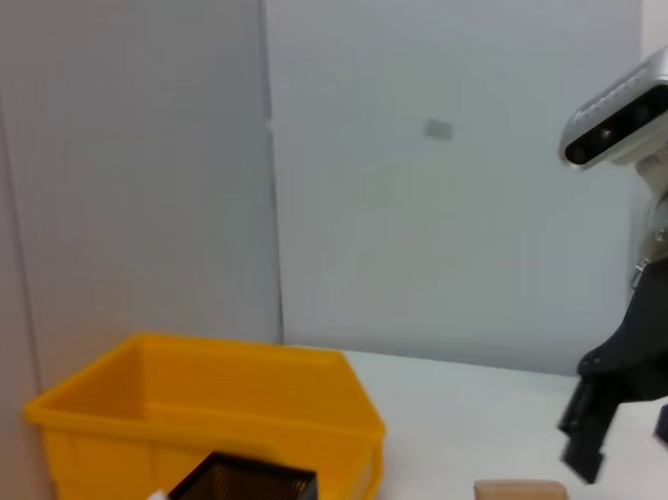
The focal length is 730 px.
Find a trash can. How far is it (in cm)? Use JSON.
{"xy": [213, 416], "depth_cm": 60.5}
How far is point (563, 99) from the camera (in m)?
0.758
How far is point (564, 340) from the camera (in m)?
0.825
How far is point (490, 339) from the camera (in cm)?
84.7
